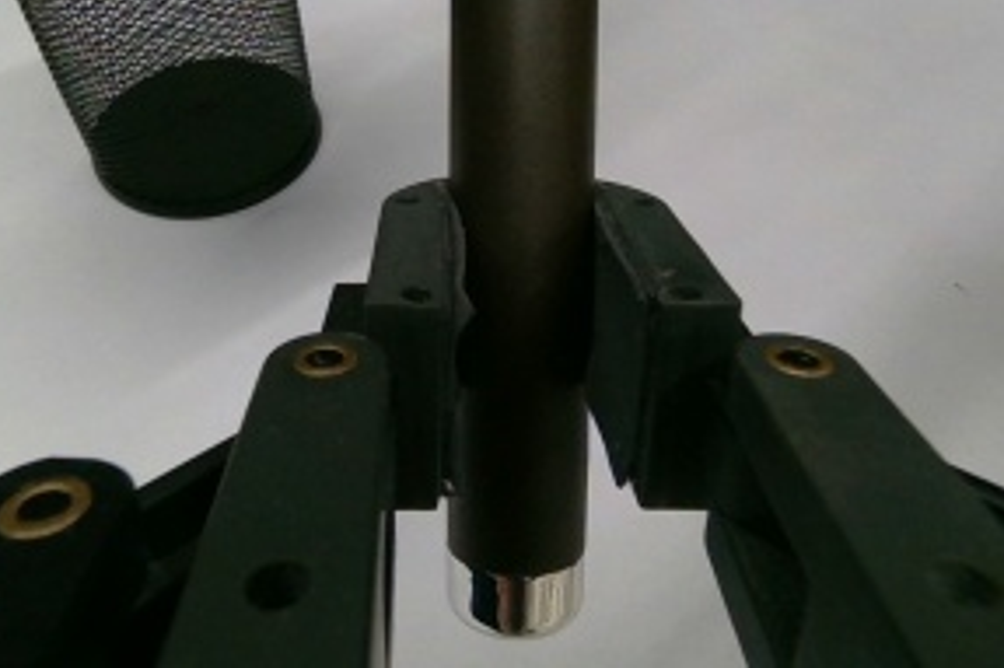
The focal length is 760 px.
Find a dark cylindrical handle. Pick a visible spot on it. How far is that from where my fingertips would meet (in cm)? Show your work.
Where the fingertips would meet: pixel (537, 291), depth ≈ 11.2 cm
Dark cylindrical handle: pixel (522, 180), depth ≈ 8.4 cm
Ahead = object depth − fingertip depth = 8.4 − 11.2 = -2.8 cm
Right of the fingertips ≈ -0.4 cm
Down from the fingertips ≈ -1.4 cm
Distance = √(ahead² + right² + down²) = √((-2.8)² + (-0.4)² + (-1.4)²) = 3.2 cm
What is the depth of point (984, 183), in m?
0.279
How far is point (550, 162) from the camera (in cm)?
8.4
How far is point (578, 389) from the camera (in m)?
0.090
